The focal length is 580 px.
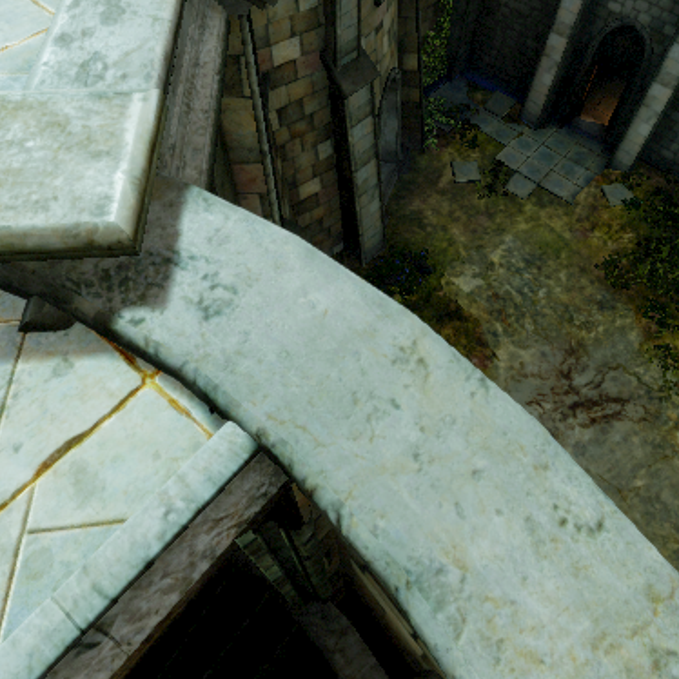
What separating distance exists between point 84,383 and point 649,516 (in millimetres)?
12549

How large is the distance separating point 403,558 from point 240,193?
6.09m

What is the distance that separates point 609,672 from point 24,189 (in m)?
2.88

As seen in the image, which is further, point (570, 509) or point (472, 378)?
point (472, 378)

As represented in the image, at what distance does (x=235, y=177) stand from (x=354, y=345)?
5254mm

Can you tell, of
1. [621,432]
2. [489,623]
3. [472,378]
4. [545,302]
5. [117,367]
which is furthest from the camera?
[545,302]

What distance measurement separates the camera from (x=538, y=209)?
52.3 ft

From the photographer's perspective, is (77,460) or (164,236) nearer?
(77,460)

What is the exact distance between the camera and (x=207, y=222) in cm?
284

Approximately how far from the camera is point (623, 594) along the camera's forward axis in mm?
2070

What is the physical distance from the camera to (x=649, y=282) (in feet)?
46.0

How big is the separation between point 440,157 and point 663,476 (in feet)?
34.1

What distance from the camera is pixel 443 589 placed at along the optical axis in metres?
2.11

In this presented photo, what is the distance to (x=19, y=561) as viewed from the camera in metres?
2.34

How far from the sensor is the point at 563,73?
1597cm

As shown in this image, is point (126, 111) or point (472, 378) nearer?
point (472, 378)

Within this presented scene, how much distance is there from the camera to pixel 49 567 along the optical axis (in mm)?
2325

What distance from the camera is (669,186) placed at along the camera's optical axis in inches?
616

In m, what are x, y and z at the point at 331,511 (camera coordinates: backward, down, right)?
(-2.25, 0.59, -0.01)

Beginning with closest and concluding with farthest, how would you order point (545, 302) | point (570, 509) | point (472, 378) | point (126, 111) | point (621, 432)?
point (570, 509), point (472, 378), point (126, 111), point (621, 432), point (545, 302)

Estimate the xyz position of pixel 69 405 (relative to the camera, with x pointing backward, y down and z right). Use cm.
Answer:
(-259, 24, -108)

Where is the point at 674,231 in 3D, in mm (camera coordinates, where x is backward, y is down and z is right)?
(-14858, -2978, 9267)

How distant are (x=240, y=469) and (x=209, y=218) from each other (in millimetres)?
1203
